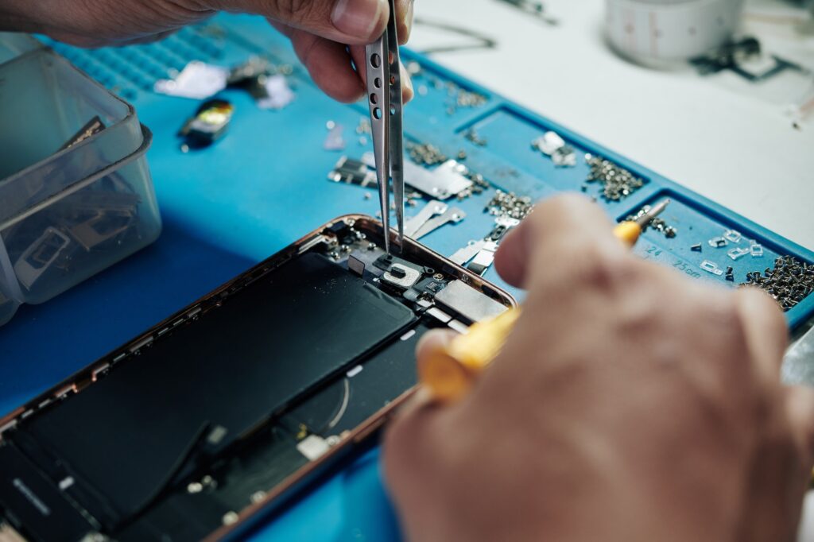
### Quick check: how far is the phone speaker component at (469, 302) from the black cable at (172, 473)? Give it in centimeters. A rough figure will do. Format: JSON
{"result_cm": 10}

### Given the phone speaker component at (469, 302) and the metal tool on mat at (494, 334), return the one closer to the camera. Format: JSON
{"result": "metal tool on mat"}

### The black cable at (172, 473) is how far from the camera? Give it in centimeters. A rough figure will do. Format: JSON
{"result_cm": 32}

